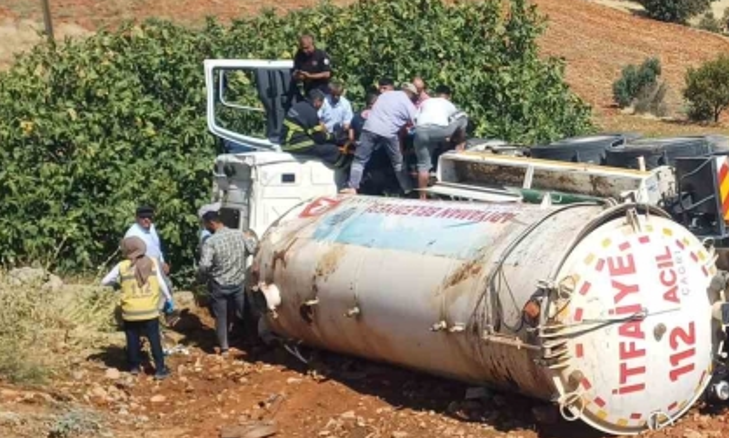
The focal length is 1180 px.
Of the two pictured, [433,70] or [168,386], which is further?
[433,70]

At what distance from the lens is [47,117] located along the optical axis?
14.5m

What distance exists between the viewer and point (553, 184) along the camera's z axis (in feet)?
31.6

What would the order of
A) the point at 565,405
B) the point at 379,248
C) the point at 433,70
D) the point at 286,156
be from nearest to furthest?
the point at 565,405
the point at 379,248
the point at 286,156
the point at 433,70

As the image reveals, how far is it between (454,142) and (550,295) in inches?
142

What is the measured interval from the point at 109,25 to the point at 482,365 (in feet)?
139

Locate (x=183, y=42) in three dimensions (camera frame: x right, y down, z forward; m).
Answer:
(-2.38, -2.33, 15.67)

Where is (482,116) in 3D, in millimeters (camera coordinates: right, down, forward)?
(1609, -1406, 16018)

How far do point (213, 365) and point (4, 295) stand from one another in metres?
2.04

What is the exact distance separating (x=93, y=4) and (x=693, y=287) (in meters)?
46.9

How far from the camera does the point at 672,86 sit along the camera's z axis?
152 ft

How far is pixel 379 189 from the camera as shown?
1154cm

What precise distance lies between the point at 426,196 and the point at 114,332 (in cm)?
360

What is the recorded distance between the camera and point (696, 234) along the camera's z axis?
897 cm

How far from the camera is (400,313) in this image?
9.06 meters

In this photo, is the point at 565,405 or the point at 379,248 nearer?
the point at 565,405

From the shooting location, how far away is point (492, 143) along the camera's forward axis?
11.3m

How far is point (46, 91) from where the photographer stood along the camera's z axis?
15.1 meters

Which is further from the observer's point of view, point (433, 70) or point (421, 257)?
point (433, 70)

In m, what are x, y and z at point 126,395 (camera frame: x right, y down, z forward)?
(-2.08, 1.54, 10.48)

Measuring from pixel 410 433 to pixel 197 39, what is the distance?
8865 millimetres

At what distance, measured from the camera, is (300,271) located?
33.3ft

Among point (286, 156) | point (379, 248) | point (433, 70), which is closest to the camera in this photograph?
point (379, 248)
